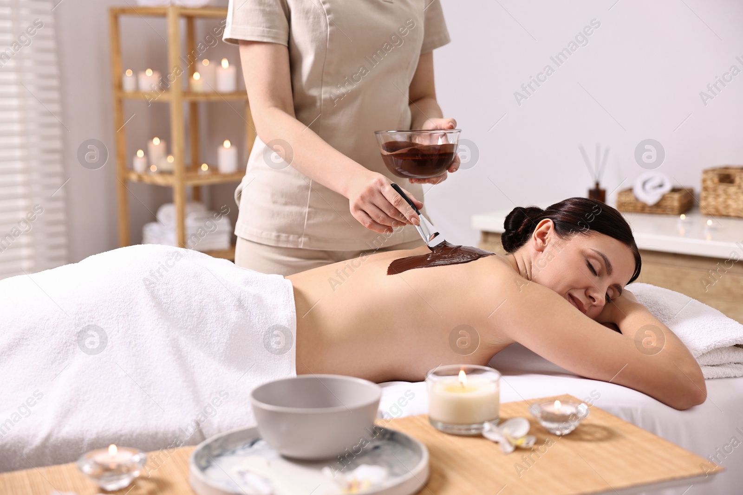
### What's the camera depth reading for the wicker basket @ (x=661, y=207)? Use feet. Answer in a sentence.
From the lens, the wicker basket @ (x=661, y=207) is about 9.2 feet away.

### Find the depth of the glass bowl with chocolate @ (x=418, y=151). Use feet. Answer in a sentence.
The glass bowl with chocolate @ (x=418, y=151) appears at a camera distance of 6.1 feet.

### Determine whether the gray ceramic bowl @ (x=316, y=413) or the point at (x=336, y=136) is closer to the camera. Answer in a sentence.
When the gray ceramic bowl @ (x=316, y=413) and the point at (x=336, y=136) are compared by distance to the camera, the closer is the gray ceramic bowl @ (x=316, y=413).

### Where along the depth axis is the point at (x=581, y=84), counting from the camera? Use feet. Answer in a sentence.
The point at (x=581, y=84) has a depth from the camera of 9.8 feet.

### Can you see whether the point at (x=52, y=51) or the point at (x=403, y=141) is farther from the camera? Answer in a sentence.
Checking the point at (x=52, y=51) against the point at (x=403, y=141), the farther from the camera turns out to be the point at (x=52, y=51).

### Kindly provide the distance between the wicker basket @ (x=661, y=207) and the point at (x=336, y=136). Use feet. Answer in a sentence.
Taking depth into account, the wicker basket @ (x=661, y=207) and the point at (x=336, y=136) are 3.6 feet apart.

